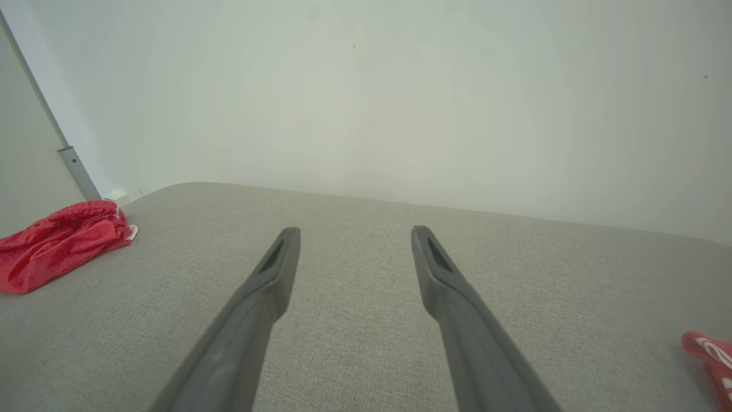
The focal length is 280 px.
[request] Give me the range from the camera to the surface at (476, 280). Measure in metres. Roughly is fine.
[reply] 0.30 m
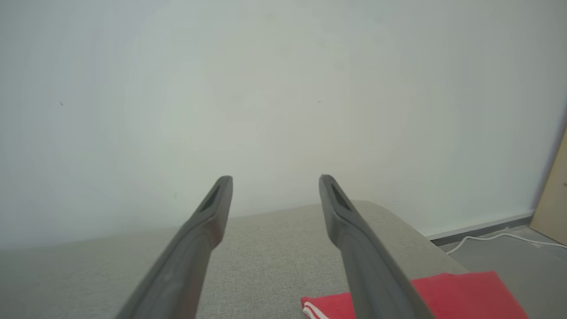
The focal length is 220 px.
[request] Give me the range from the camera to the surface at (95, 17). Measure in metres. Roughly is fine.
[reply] 0.38 m
